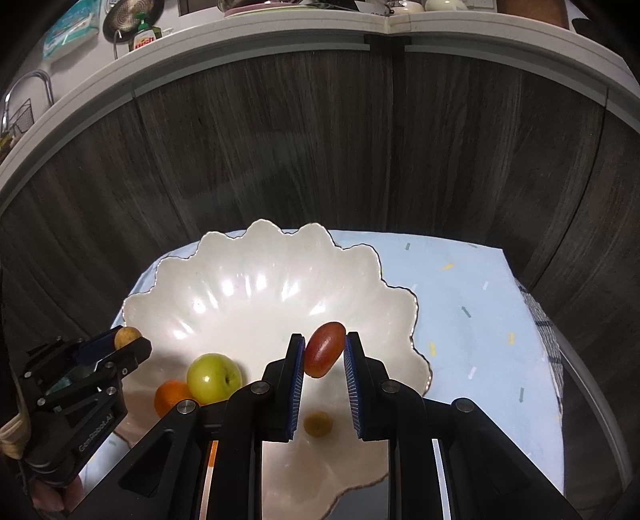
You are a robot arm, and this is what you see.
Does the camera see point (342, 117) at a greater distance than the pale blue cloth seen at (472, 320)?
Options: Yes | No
Yes

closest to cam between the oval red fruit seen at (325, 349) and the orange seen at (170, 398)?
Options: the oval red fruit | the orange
the oval red fruit

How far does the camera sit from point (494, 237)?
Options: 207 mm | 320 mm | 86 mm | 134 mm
320 mm

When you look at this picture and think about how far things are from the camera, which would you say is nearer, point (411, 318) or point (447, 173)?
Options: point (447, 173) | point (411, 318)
point (411, 318)

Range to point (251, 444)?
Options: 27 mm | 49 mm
49 mm

